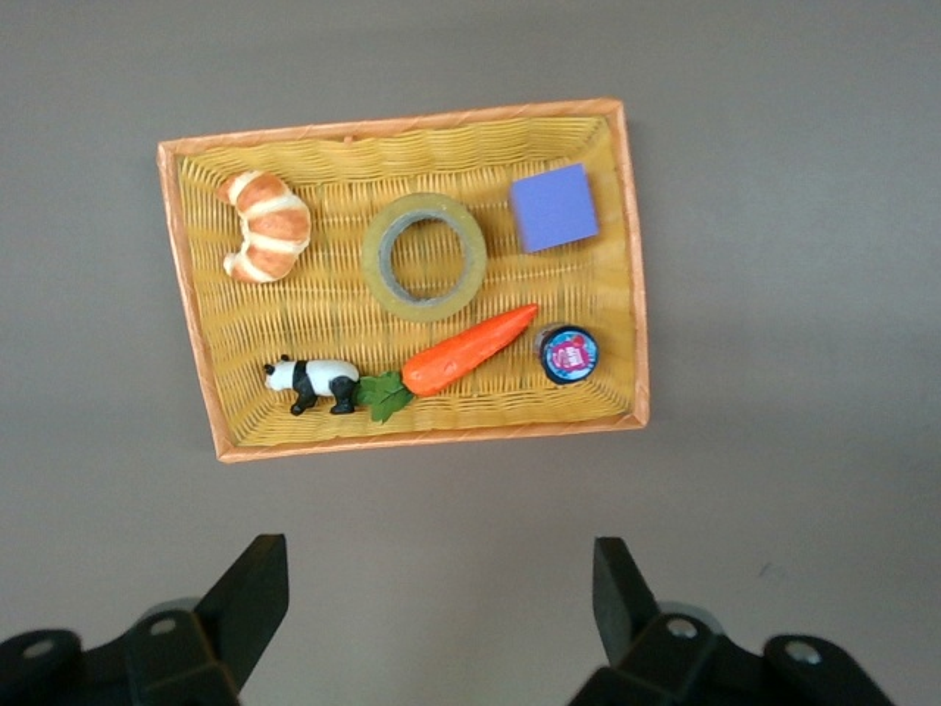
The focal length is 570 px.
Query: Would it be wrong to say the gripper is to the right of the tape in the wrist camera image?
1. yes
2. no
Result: 2
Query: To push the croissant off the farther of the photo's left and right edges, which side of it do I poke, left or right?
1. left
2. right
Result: 1
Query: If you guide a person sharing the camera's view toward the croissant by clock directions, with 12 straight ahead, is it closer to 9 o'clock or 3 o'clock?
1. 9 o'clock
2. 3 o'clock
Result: 1
